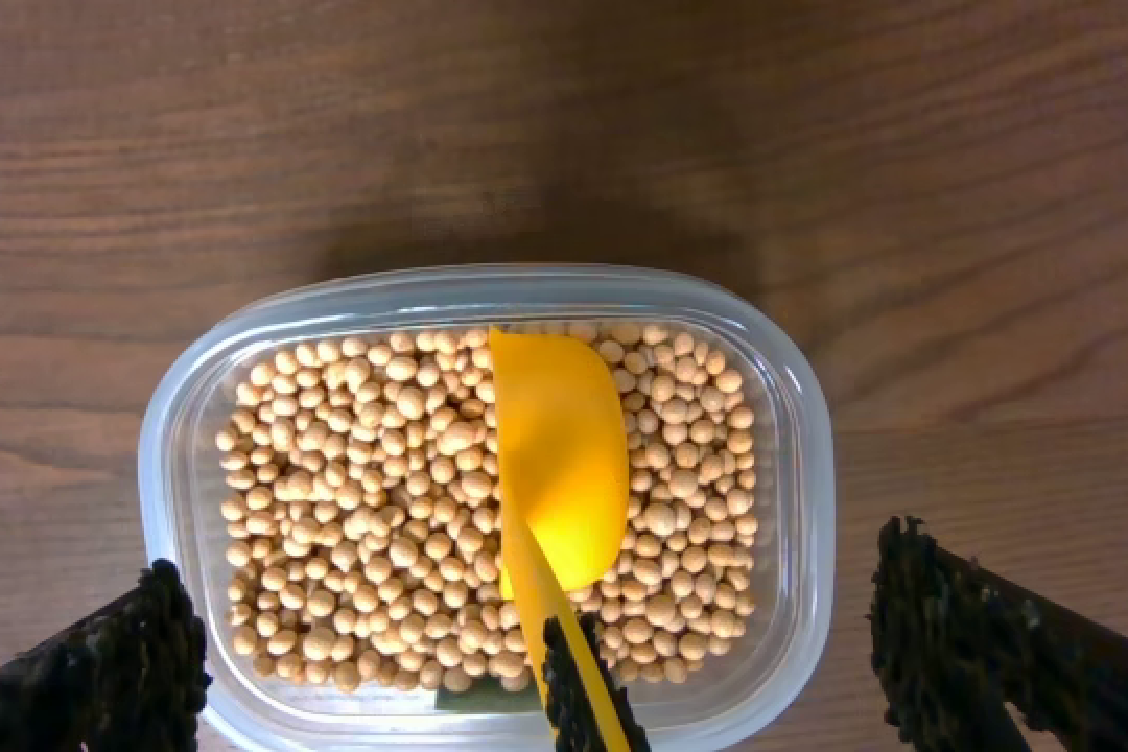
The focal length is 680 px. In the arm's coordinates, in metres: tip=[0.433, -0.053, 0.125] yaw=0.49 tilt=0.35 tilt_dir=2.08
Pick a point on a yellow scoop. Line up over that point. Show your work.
Yellow scoop: pixel (558, 406)
Where the gripper would land: (516, 524)
Error right in the picture ≈ 0.009 m
Error up in the picture ≈ 0.023 m
Picture right, in the arm's axes = (cos(yaw), sin(yaw)) = (cos(0.49), sin(0.49)) = (0.882, 0.471)
Picture up, in the arm's axes = (-sin(yaw), cos(yaw)) = (-0.471, 0.882)
Move = error right × picture right + error up × picture up = 0.009 × (0.882, 0.471) + 0.023 × (-0.471, 0.882) = (-0.003, 0.025) m
Target = tip + move = (0.433, -0.053) + (-0.003, 0.025) = (0.430, -0.028) m
Length of the move = √((-0.003)² + 0.025²) = 0.025 m
Lined up already (within 0.02 m)? 0.025 ≥ 0.02, so no
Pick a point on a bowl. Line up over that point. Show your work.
Bowl: pixel (702, 713)
Where the gripper would land: (516, 524)
Error right in the picture ≈ 0.046 m
Error up in the picture ≈ -0.054 m
Picture right, in the arm's axes = (cos(yaw), sin(yaw)) = (cos(0.49), sin(0.49)) = (0.882, 0.471)
Picture up, in the arm's axes = (-sin(yaw), cos(yaw)) = (-0.471, 0.882)
Move = error right × picture right + error up × picture up = 0.046 × (0.882, 0.471) + (-0.054) × (-0.471, 0.882) = (0.066, -0.026) m
Target = tip + move = (0.433, -0.053) + (0.066, -0.026) = (0.499, -0.079) m
Length of the move = √(0.066² + (-0.026)²) = 0.071 m
Lined up already (within 0.02 m)? 0.071 ≥ 0.02, so no
